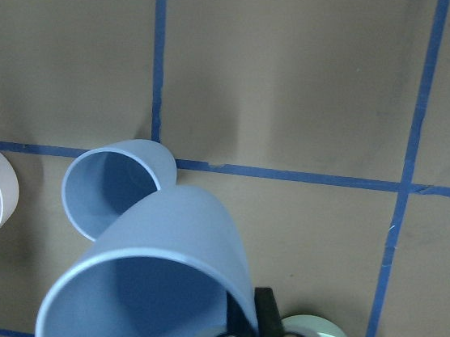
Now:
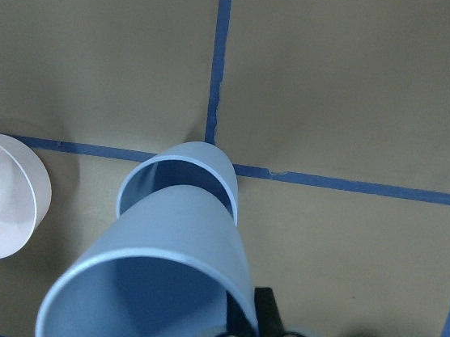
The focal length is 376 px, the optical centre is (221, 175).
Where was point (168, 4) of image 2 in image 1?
[112, 21]
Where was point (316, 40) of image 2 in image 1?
[240, 49]
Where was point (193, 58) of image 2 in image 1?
[137, 67]
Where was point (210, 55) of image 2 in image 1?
[151, 64]
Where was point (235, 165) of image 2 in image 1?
[177, 160]
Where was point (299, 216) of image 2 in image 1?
[238, 204]
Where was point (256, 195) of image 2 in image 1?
[199, 187]
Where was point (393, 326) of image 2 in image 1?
[329, 300]
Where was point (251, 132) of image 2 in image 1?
[191, 131]
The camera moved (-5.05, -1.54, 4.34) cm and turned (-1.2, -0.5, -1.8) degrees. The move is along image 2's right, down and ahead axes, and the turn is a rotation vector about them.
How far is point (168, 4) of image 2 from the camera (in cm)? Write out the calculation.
Match in image 1: (112, 21)
Lens distortion: small
Corrected for the turn = (112, 21) rotated by (1.2, 0.5, 1.8) degrees = (120, 9)
Parallax in x = 120 − 168 = -48 px
Pixels from centre = 120 − 221 = -101 px
Depth = (focal length × move right − pixels from centre × move ahead) ÷ parallax = (376 × (-5.05) − (-101) × 4.34) ÷ (-48) = (-1898.8 − (-438.34)) ÷ (-48) = -1460.46 ÷ (-48) = 30.4 cm
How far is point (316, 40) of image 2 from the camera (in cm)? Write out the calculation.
Match in image 1: (240, 49)
Lens distortion: small
Corrected for the turn = (240, 49) rotated by (1.2, 0.5, 1.8) degrees = (248, 41)
Parallax in x = 248 − 316 = -68 px
Pixels from centre = 248 − 221 = 27 px
Depth = (focal length × move right − pixels from centre × move ahead) ÷ parallax = (376 × (-5.05) − 27 × 4.34) ÷ (-68) = (-1898.8 − 117.18) ÷ (-68) = -2015.98 ÷ (-68) = 29.6 cm
